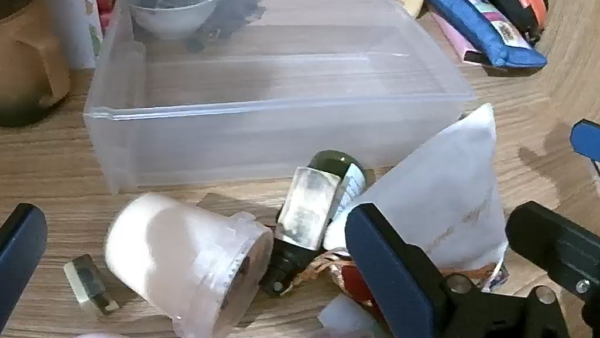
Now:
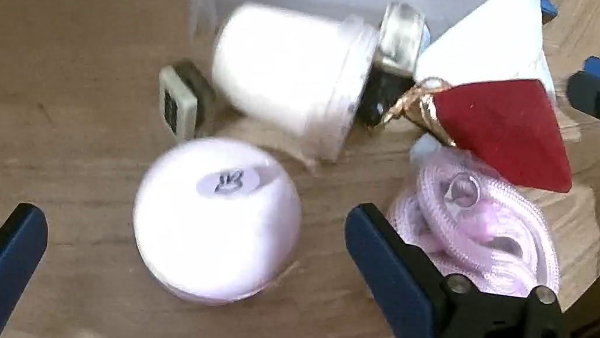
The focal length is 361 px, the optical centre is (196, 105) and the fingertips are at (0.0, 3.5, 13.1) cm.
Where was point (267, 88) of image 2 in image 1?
[150, 283]
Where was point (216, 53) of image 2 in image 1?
[106, 250]
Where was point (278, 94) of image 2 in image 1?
[158, 290]
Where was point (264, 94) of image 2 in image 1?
[148, 288]
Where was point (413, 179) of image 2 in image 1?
out of view
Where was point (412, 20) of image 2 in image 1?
[320, 191]
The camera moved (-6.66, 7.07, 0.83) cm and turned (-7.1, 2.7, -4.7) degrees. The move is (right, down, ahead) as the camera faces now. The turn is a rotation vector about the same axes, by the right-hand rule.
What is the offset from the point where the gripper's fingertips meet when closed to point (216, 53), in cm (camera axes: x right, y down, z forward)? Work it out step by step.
Same point in image 1: (106, 250)
Lens distortion: too large to triangulate
Estimated depth ≈ 16.2 cm
Right of the camera = (x − centre x) × depth / focal length = (216 − 196) × 16.2 / 361 = 0.9 cm
Down from the camera = (y − centre y) × depth / focal length = (53 − 105) × 16.2 / 361 = -2.3 cm
Offset = (right, down, depth) − fingertips = (0.9, -2.3, 16.2) − (0.0, 3.5, 13.1) = (0.9, -5.8, 3.1) cm
If I closed now, would that point be between the fingertips? no
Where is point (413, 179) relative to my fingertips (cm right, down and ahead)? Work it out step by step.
Same point in image 1: out of view, so can't triangulate
Estimated depth ≈ 14.0 cm
Right of the camera ≈ 9.8 cm
Down from the camera ≈ 3.3 cm
Offset = (right, down, depth) − fingertips = (9.8, 3.3, 14.0) − (0.0, 3.5, 13.1) = (9.8, -0.2, 0.9) cm
If I closed now, would that point be between the fingertips? no
